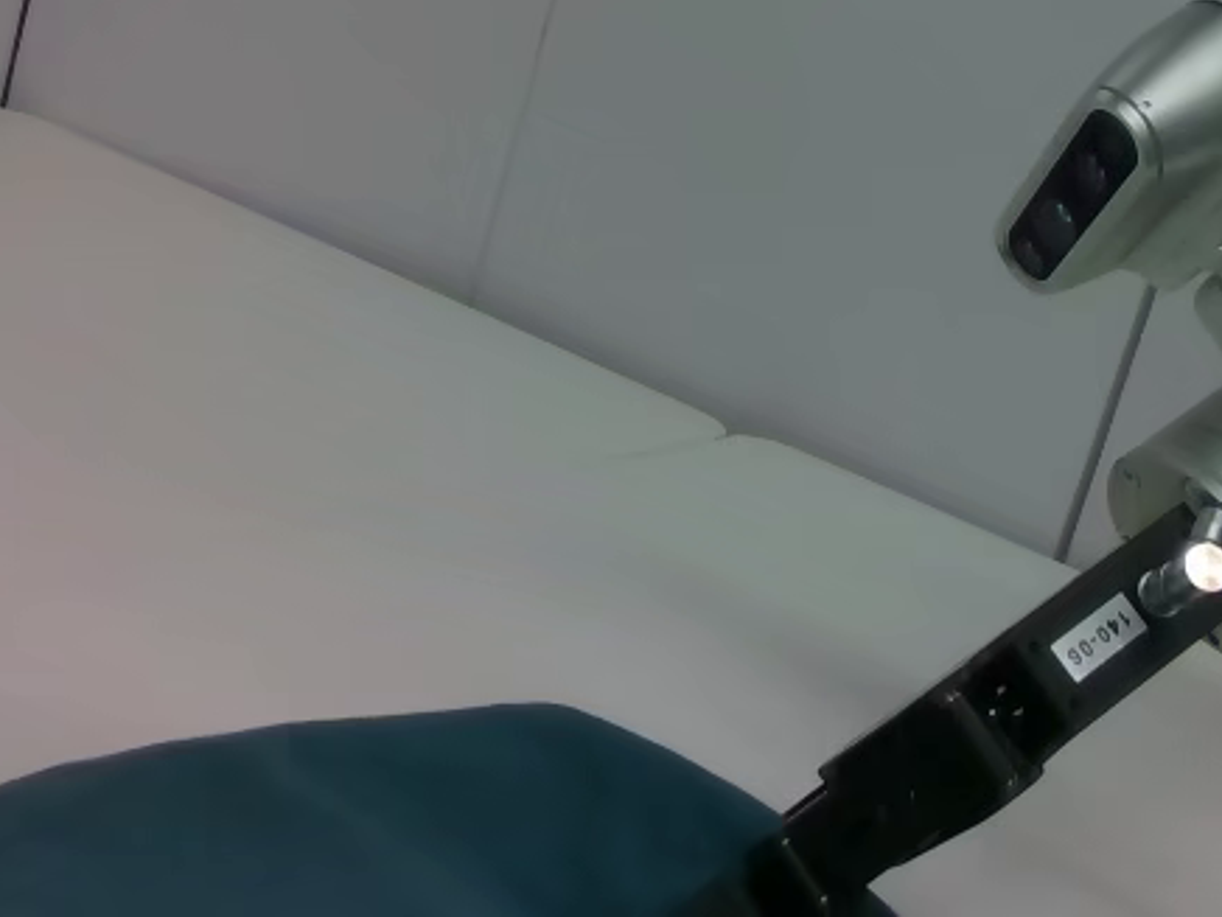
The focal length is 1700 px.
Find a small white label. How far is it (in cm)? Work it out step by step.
Position in the image: (1108, 629)
Edge pixels: (1062, 665), (1134, 611)
Size in the image = sqrt((1134 - 1062)^2 + (665 - 611)^2) = 90 px
Physical size ≈ 2.2 cm
Distance = focal length * physical size / size in the image = 1700 * 2.2 / 90 = 41.6 cm
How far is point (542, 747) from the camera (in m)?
0.47
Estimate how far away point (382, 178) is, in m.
1.05
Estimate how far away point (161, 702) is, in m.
0.47
